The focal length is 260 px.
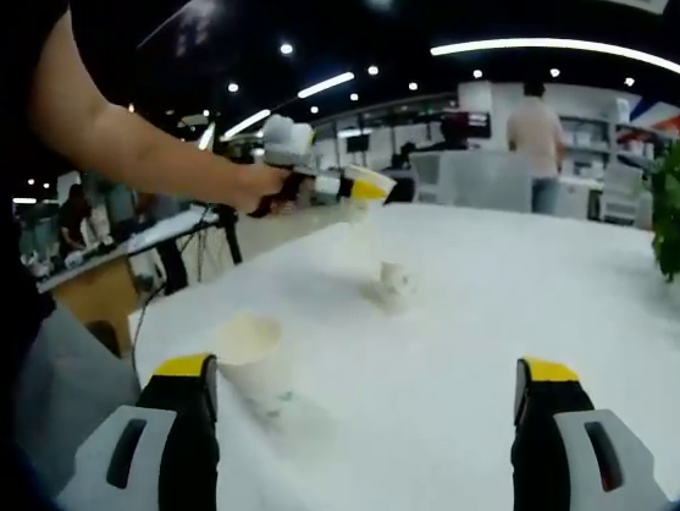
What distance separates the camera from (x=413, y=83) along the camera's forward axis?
4434 mm

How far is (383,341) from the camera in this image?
33.6cm

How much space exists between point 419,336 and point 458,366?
0.252ft

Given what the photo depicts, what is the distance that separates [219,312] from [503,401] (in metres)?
0.485

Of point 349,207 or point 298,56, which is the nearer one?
point 349,207

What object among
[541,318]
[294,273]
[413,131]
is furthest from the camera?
[413,131]

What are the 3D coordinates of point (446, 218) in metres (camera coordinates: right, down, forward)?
(0.396, -0.139, 0.905)

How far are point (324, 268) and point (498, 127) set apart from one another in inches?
201.00

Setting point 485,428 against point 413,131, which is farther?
point 413,131

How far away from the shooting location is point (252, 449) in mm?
194

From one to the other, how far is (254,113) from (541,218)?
6.153 meters

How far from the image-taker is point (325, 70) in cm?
379.7

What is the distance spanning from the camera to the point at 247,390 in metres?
0.197

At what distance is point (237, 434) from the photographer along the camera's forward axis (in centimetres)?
21.0

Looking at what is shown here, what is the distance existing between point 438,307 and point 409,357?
12.5 cm

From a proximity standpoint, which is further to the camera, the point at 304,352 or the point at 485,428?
the point at 304,352

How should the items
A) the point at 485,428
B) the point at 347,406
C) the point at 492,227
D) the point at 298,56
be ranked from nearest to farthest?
the point at 485,428 → the point at 347,406 → the point at 492,227 → the point at 298,56

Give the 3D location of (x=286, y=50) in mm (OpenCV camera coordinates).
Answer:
(-727, -2483, 2393)

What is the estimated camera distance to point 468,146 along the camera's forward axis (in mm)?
2567

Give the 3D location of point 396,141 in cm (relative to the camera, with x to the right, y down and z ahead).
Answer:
(122.9, -256.4, 531.0)

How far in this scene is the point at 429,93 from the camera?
4.586 m

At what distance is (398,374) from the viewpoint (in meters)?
0.275

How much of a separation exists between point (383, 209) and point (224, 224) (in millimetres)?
704
